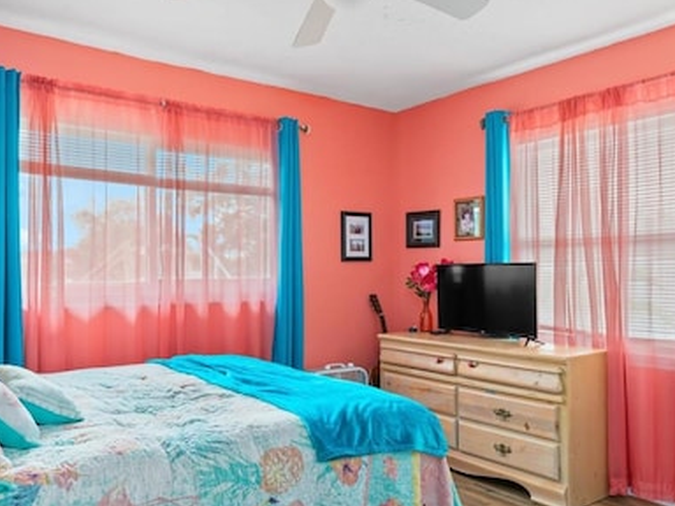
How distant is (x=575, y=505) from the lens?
10.3 ft

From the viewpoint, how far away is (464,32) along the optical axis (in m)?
3.44

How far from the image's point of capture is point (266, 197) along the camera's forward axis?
405 centimetres

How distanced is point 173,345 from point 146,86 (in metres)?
1.65

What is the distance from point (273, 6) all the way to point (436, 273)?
2.14 m

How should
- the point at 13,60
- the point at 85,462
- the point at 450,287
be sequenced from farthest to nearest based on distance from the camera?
the point at 450,287 > the point at 13,60 > the point at 85,462

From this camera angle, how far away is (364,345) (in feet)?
15.4

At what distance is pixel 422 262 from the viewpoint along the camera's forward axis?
444 centimetres

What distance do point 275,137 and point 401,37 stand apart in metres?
1.15

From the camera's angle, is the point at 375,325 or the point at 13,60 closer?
the point at 13,60

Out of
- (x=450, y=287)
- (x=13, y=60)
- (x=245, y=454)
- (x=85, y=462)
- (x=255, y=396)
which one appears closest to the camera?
(x=85, y=462)

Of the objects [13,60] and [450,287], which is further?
[450,287]

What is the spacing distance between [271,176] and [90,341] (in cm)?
168

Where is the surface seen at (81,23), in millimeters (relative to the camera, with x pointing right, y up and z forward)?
(-1436, 1280, 3162)

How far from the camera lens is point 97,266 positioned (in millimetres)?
3284

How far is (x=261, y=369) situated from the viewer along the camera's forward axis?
286 cm

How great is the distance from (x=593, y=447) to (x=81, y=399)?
8.95ft

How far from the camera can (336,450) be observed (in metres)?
2.02

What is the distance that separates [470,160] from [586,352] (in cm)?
165

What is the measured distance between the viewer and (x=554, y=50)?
147 inches

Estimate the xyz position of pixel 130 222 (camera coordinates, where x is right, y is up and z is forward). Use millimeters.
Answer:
(-1269, 185, 3423)

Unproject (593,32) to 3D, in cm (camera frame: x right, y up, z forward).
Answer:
(147, 127, 347)

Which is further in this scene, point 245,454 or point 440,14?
point 440,14
